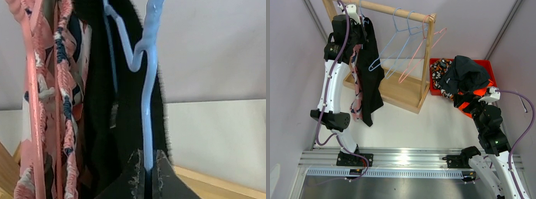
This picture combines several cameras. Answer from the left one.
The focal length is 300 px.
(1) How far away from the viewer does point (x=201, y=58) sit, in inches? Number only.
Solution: 21.8
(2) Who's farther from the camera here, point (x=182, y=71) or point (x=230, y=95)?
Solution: point (x=230, y=95)
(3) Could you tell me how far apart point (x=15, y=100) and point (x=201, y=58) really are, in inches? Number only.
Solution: 15.2
